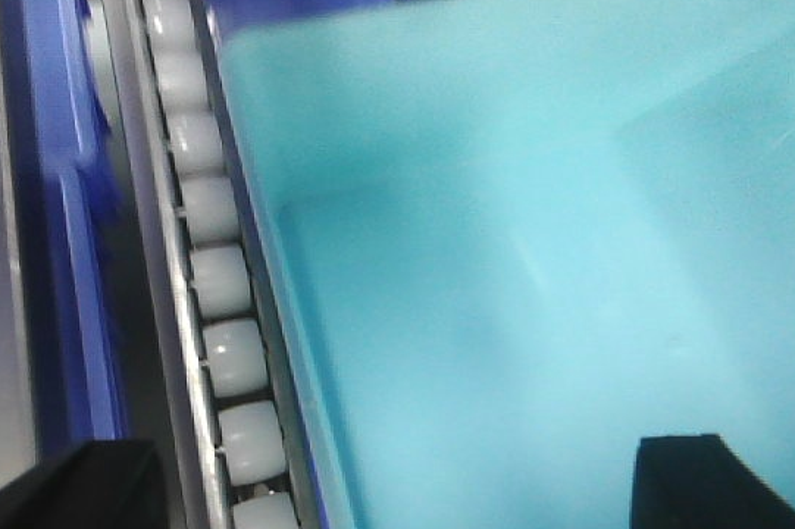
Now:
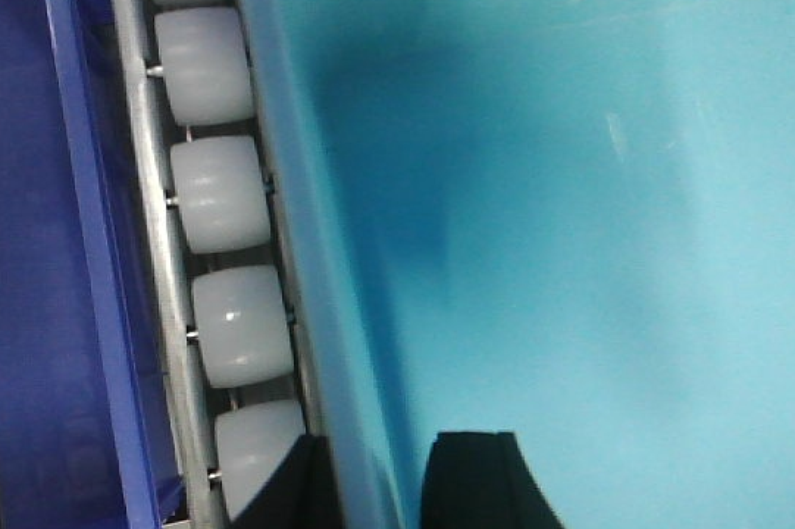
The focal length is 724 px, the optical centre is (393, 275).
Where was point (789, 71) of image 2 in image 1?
[593, 174]
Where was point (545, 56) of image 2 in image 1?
[449, 170]
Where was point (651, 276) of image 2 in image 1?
[522, 294]
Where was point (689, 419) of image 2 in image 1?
[554, 381]
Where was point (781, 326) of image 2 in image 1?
[604, 321]
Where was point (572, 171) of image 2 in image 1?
[469, 234]
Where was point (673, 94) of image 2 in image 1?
[525, 189]
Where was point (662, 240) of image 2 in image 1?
[526, 272]
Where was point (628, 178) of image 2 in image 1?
[502, 237]
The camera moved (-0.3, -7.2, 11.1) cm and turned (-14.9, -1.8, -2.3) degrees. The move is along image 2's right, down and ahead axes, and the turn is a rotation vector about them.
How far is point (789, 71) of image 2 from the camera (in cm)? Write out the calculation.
Same point in image 1: (593, 174)
Lens distortion: small
Without the rotation = (593, 174) rotated by (14.9, 1.8, 2.3) degrees = (642, -22)
Parallax in x = 642 − 789 = -147 px
Pixels from centre = 642 − 393 = 249 px
Depth = (focal length × move right − pixels from centre × move ahead) ÷ parallax = (724 × (-0.3) − 249 × 11.1) ÷ (-147) = (-217.2 − 2763.9) ÷ (-147) = -2981.1 ÷ (-147) = 20.3 cm
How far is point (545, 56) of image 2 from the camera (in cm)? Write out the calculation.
Same point in image 1: (449, 170)
Lens distortion: small
Without the rotation = (449, 170) rotated by (14.9, 1.8, 2.3) degrees = (486, -32)
Parallax in y = -32 − 56 = -88 px
Pixels from centre = -32 − 275 = -307 px
Depth = (focal length × move down − pixels from centre × move ahead) ÷ parallax = (724 × (-7.2) − (-307) × 11.1) ÷ (-88) = (-5212.8 − (-3407.7)) ÷ (-88) = -1805.1 ÷ (-88) = 20.5 cm
